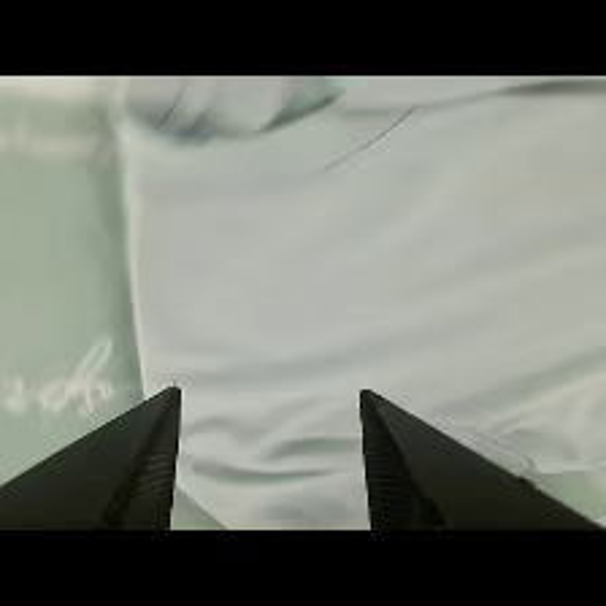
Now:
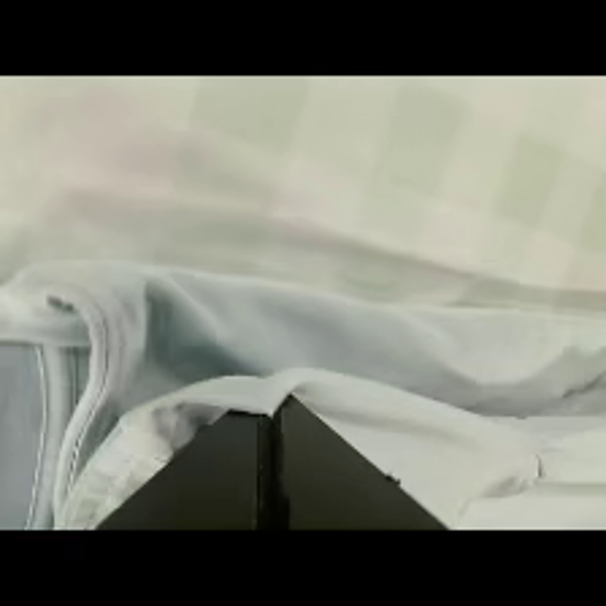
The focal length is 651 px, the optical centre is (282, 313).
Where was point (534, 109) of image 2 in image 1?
out of view
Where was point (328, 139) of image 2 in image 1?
out of view
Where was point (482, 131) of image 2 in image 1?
out of view
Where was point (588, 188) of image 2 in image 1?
out of view
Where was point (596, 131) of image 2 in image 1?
out of view
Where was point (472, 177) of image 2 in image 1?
out of view
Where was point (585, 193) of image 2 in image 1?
out of view
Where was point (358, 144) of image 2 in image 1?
out of view
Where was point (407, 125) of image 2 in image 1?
out of view
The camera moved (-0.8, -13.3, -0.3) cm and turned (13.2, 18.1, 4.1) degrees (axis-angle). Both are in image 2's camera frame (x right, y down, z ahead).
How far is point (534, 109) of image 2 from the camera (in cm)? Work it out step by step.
In image 1: out of view, so can't triangulate
Depth by eye ≈ 28.7 cm
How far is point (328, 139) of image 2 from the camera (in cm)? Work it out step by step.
In image 1: out of view, so can't triangulate
Depth by eye ≈ 23.4 cm
